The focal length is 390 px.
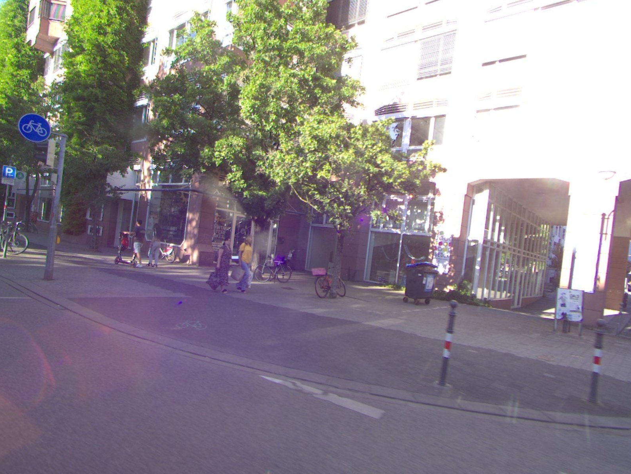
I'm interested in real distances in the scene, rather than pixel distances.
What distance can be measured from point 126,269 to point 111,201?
19.6ft

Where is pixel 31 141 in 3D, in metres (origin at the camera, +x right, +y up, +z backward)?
(-6.31, 2.04, -8.60)

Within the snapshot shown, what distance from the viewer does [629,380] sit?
653 centimetres

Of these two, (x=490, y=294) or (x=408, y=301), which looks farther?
(x=490, y=294)

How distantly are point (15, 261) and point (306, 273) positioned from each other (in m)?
13.0

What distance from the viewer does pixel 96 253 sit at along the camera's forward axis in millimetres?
18103

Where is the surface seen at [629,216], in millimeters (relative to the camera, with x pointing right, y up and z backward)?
(15657, 981, -19724)

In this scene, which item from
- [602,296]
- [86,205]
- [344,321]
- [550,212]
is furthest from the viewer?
[550,212]

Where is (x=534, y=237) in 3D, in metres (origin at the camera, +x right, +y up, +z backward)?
(13.52, -0.05, -24.25)

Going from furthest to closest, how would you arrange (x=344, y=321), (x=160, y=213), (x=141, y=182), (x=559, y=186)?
(x=160, y=213), (x=141, y=182), (x=559, y=186), (x=344, y=321)

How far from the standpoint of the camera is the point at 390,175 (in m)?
12.4

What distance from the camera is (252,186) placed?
12741 mm

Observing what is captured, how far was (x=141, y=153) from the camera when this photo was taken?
70.4 feet

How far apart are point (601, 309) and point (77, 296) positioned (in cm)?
1542

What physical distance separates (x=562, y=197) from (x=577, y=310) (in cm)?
837

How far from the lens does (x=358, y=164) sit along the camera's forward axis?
983 centimetres

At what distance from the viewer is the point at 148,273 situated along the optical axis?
13.5 meters

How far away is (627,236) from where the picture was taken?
78.7 feet

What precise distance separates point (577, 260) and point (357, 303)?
7.83m

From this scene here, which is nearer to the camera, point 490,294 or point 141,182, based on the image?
point 490,294

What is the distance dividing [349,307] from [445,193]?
804 centimetres

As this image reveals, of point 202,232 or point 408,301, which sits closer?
point 408,301

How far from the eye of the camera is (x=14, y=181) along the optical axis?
14.7 meters
